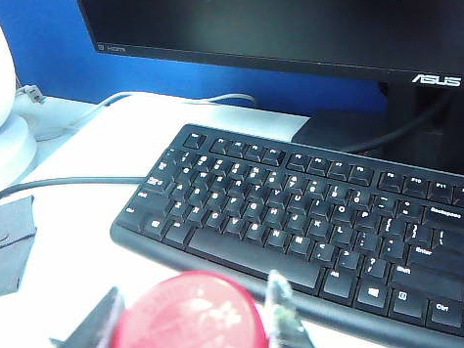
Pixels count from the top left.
Quick one: fingertip distance to the cap at <187, 317>? Reply in plain English.
roughly 8 millimetres
